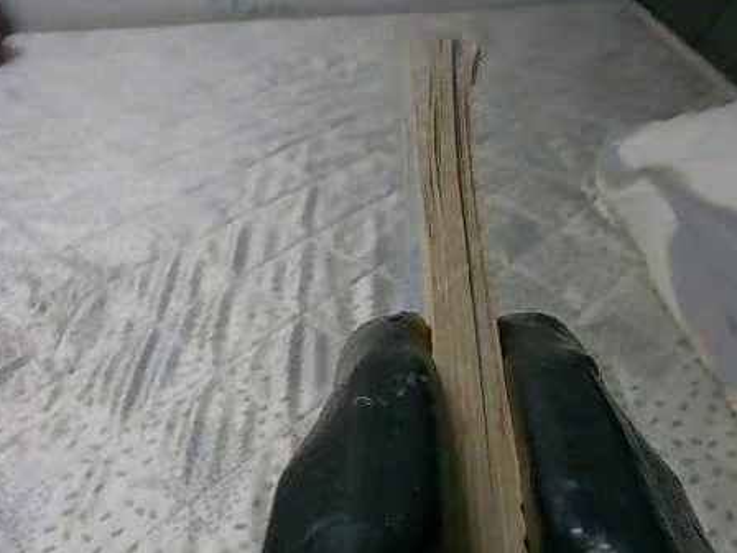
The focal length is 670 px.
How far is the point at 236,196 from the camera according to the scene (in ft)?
2.760

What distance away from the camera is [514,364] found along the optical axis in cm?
7.6

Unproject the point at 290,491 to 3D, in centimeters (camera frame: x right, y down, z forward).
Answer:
(-0.8, 2.1, 6.5)

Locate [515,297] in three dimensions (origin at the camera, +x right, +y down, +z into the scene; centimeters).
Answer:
(14.6, 2.1, 65.7)

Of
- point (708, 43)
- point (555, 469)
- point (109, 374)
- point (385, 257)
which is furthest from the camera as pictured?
point (708, 43)

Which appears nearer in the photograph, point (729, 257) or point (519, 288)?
point (729, 257)

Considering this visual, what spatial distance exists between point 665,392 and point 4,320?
0.629 meters

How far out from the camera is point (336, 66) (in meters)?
1.162

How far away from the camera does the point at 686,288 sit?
22.15 inches

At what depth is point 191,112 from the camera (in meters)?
1.047

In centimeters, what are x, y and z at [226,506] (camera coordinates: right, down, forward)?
(-10.3, 16.7, 48.8)

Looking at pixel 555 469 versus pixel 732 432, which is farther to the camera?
pixel 732 432

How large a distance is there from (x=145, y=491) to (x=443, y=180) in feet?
1.542

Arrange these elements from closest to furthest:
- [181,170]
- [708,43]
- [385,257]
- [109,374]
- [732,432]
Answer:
[732,432] → [109,374] → [385,257] → [181,170] → [708,43]

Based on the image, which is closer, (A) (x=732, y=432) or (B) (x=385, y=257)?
(A) (x=732, y=432)

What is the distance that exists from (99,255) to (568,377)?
76.2cm

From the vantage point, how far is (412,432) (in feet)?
0.207

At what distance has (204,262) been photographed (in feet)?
2.409

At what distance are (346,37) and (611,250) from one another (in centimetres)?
77.2

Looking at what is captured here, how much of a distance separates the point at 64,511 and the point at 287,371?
0.199 meters

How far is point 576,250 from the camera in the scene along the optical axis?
0.711 meters

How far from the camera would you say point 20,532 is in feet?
1.601

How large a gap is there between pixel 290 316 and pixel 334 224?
16.2 cm
